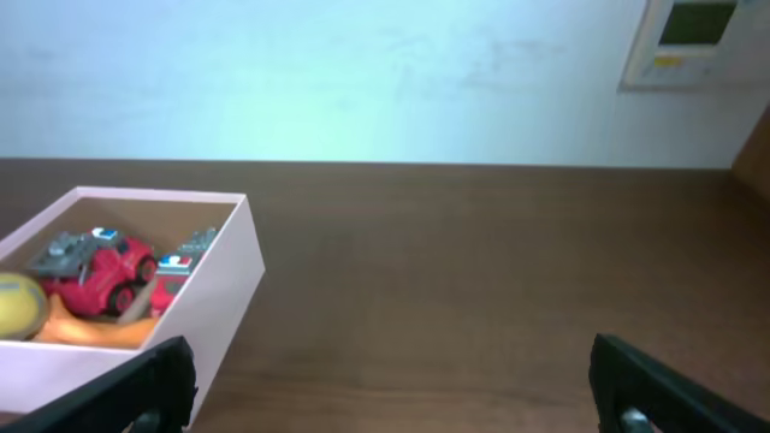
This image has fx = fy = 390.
Does the yellow ball lie left or right of the jaws?
(A) left
(B) right
-> A
If the hand keeps moving straight where it points, how far until the fingertips are level with the yellow ball?
(A) 0.11 metres
(B) 0.18 metres
-> B
